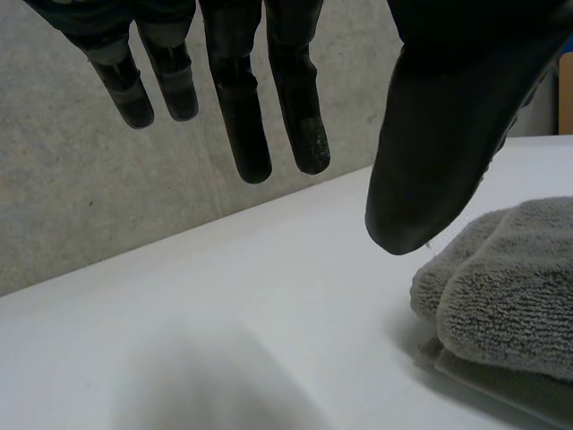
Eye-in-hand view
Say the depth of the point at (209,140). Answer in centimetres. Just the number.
66.8
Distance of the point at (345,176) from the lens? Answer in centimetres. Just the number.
80.3
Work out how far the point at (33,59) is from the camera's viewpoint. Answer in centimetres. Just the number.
52.5
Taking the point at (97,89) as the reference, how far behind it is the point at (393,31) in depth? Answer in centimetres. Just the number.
26.5
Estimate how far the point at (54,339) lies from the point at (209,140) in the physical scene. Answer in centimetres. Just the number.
41.2
